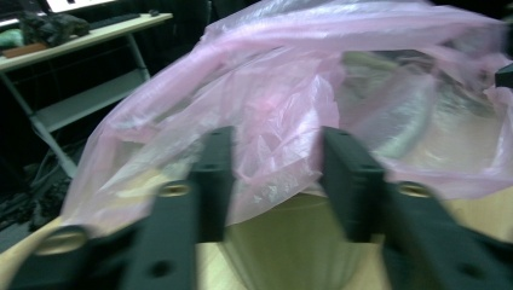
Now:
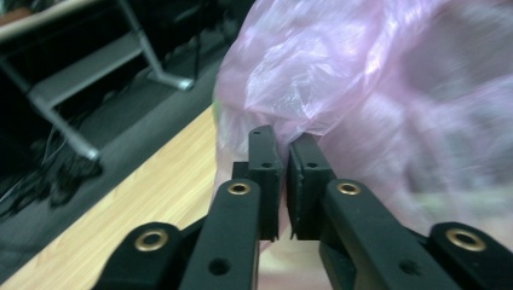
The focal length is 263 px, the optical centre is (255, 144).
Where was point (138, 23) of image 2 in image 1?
[144, 62]
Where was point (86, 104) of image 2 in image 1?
[86, 131]
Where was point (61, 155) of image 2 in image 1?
[51, 178]
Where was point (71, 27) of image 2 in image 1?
[83, 60]
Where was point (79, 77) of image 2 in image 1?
[82, 106]
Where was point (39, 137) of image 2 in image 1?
[34, 160]
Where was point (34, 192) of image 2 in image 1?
[18, 213]
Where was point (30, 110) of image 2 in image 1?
[31, 133]
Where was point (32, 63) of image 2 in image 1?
[41, 90]
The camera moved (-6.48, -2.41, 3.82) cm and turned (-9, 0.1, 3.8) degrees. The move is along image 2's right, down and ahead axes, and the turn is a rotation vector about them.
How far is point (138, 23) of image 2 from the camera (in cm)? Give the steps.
Same point in image 1: (144, 62)
Lens distortion: small
Corrected for the turn = (144, 62) rotated by (9, -0.1, -3.8) degrees = (130, 22)
Disparity in x = 130 - 138 = -8 px, too small to triangulate
Estimated depth ≈ 180.2 cm
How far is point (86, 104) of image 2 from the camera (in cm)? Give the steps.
Same point in image 1: (86, 131)
Lens distortion: small
Corrected for the turn = (86, 131) rotated by (9, -0.1, -3.8) degrees = (81, 100)
Disparity in x = 81 - 86 = -5 px, too small to triangulate
Estimated depth ≈ 188.6 cm
